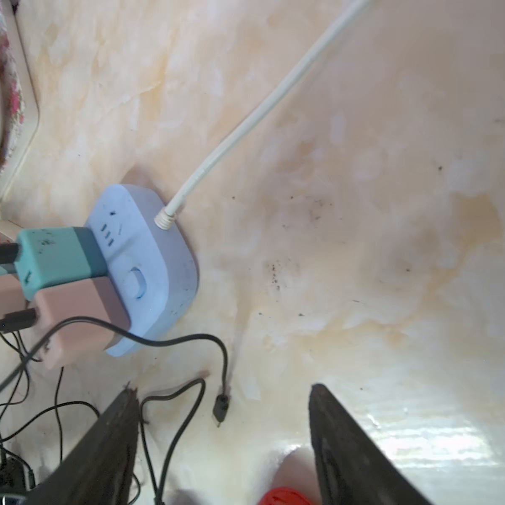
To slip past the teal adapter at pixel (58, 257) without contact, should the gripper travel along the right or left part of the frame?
right
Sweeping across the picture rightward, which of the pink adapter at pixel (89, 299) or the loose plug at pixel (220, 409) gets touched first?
the pink adapter
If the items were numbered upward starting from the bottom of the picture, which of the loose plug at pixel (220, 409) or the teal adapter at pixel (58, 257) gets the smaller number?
the loose plug
